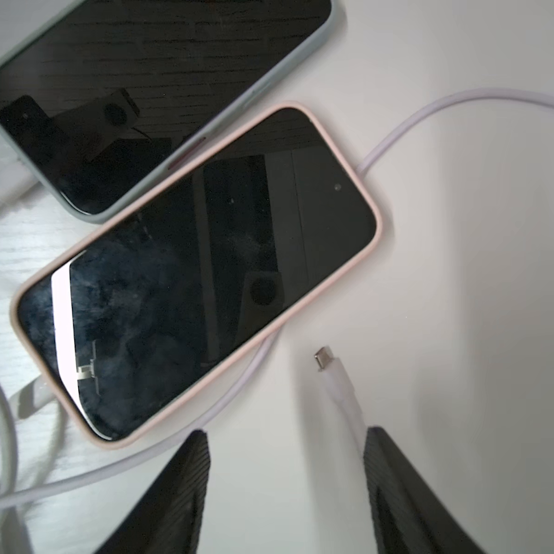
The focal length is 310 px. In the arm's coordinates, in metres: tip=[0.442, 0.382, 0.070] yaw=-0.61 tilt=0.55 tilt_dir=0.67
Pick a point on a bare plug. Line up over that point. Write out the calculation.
Bare plug: pixel (322, 357)
Where the gripper would land: (272, 391)
Offset right in the picture: about 0.025 m
Offset up in the picture: about 0.014 m
Picture right, in the arm's axes = (cos(yaw), sin(yaw)) = (cos(-0.61), sin(-0.61)) = (0.820, -0.573)
Picture up, in the arm's axes = (-sin(yaw), cos(yaw)) = (0.573, 0.820)
Move = offset right * picture right + offset up * picture up = 0.025 * (0.820, -0.573) + 0.014 * (0.573, 0.820) = (0.029, -0.003) m
Target = tip + move = (0.442, 0.382) + (0.029, -0.003) = (0.471, 0.379) m
Distance to move = sqrt(0.029^2 + (-0.003)^2) = 0.029 m
Lined up before the move (within 0.02 m)? 0.029 >= 0.02, so no
